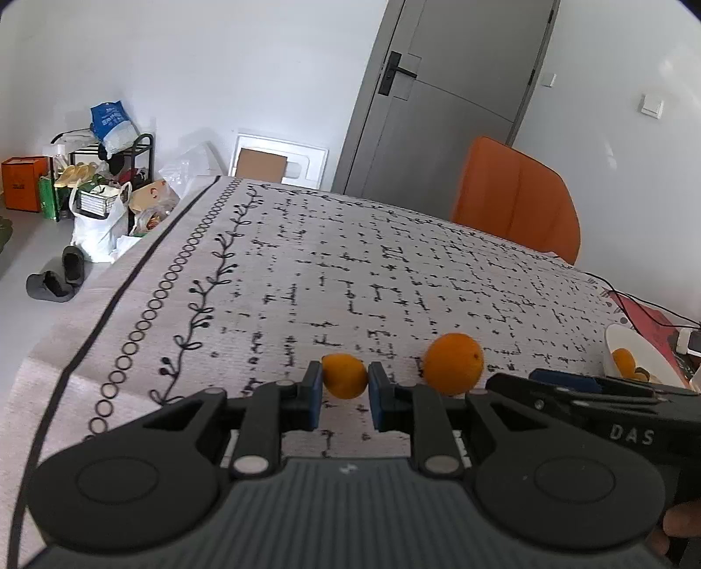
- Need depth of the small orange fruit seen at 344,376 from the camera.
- 14.1 centimeters
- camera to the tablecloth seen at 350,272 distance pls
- 28.8 centimeters
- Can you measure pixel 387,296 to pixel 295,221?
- 14.0 centimeters
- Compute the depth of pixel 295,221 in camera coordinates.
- 34.5 centimeters
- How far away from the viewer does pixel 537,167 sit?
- 75.4 centimeters
